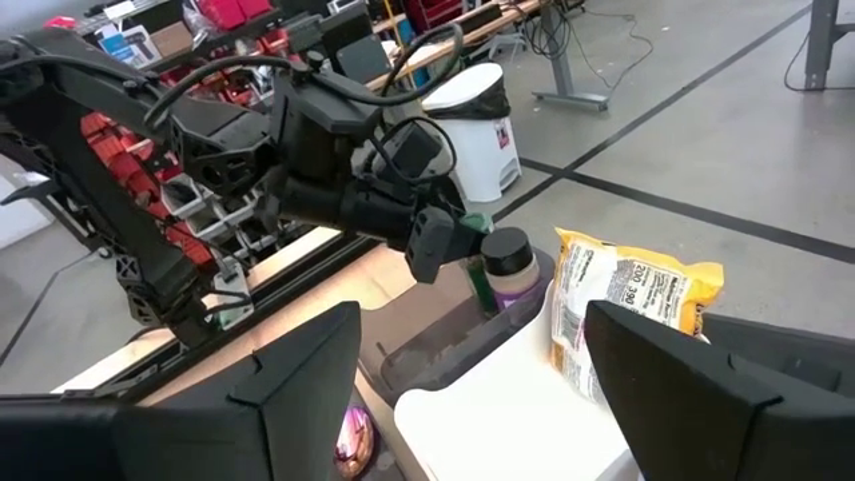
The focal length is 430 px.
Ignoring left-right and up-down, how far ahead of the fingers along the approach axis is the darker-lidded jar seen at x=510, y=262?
approximately 245 mm
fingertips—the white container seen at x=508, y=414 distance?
approximately 300 mm
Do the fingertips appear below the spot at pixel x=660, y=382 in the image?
no
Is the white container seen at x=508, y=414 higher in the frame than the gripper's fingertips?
no
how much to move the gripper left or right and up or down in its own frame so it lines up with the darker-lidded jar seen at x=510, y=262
right 58 mm; down 89 mm
